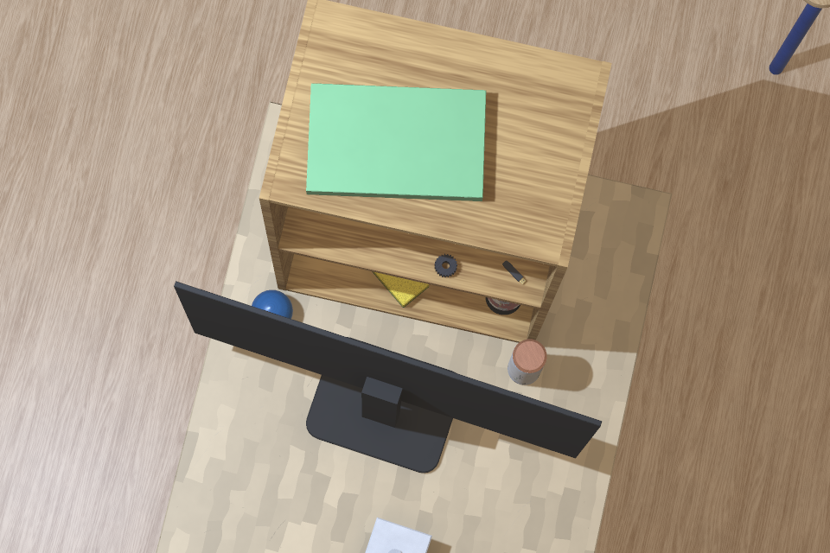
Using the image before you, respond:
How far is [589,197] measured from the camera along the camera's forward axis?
367.0 centimetres

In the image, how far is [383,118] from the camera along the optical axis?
9.851 feet

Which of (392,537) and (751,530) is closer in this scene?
(392,537)

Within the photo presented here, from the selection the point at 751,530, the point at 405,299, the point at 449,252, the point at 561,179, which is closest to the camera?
the point at 561,179

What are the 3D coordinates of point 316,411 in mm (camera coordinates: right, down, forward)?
(-155, 214, 3583)

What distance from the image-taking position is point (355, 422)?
11.749 feet

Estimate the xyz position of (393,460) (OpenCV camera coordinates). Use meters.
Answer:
(-0.033, 0.289, 3.571)

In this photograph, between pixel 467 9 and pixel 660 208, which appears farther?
pixel 467 9

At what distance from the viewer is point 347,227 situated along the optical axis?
130.60 inches

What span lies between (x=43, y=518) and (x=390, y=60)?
1595 millimetres

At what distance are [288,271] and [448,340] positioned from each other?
278mm

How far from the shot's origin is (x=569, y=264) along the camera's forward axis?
3647mm

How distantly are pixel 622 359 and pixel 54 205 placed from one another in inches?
52.04

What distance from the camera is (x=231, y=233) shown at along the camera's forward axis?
14.421 ft

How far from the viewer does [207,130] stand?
14.548 feet

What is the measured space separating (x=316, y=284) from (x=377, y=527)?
406mm

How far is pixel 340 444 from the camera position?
3.574 m
